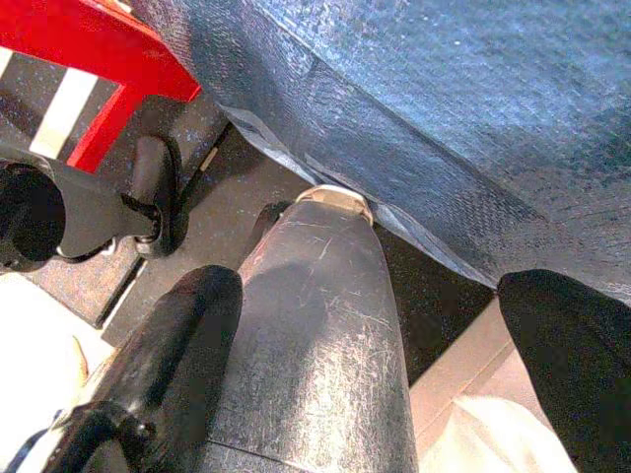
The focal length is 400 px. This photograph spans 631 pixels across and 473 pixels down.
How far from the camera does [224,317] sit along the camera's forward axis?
0.277 ft

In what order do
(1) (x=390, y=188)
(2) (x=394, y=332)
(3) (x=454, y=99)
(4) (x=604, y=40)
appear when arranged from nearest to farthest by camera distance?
1. (4) (x=604, y=40)
2. (3) (x=454, y=99)
3. (2) (x=394, y=332)
4. (1) (x=390, y=188)

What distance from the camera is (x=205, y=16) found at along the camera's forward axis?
0.169m

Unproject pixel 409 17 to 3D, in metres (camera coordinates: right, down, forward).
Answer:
(0.019, -0.043, 0.080)

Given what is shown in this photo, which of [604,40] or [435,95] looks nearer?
[604,40]

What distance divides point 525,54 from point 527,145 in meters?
0.023

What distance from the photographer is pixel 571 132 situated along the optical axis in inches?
3.17

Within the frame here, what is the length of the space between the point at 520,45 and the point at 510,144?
0.025 m

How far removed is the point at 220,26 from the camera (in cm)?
16.1

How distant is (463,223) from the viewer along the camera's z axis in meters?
0.167

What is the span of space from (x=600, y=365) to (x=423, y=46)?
0.226ft

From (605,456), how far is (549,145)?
0.196 ft

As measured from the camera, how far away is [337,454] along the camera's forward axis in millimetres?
92

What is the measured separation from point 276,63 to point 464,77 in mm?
78

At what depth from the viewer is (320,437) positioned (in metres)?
0.094

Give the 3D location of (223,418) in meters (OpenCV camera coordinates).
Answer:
(-0.020, 0.041, 0.087)

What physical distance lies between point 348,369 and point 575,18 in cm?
9.4

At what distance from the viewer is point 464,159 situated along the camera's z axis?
0.104 metres

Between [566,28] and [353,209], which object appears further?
[353,209]

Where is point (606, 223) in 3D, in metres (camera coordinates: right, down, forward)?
(0.074, -0.002, 0.102)

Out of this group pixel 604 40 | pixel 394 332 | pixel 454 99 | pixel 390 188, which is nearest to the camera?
pixel 604 40

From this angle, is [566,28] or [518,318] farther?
[518,318]

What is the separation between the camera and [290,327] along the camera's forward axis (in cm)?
11.8
